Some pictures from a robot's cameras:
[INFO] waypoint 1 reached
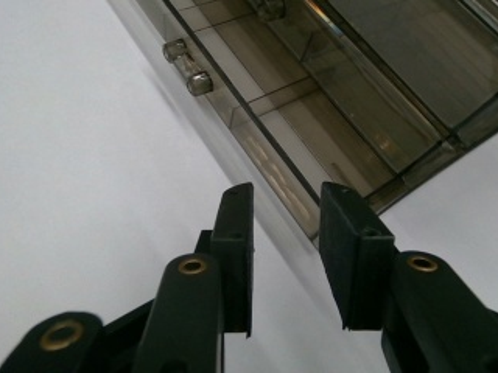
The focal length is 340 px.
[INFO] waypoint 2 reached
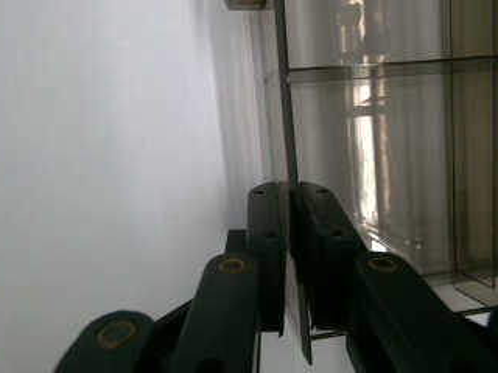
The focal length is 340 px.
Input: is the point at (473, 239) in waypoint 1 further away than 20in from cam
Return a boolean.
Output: false
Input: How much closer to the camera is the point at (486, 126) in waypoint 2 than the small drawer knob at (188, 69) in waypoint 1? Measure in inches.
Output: 2.3in
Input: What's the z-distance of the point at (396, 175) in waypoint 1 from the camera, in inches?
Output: about 5.8in
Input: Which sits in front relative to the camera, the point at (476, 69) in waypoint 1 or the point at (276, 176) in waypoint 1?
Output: the point at (476, 69) in waypoint 1
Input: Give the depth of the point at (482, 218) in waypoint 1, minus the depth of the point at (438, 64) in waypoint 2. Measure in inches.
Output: 2.9in
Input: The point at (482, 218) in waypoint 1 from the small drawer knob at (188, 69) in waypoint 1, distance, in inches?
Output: about 7.3in
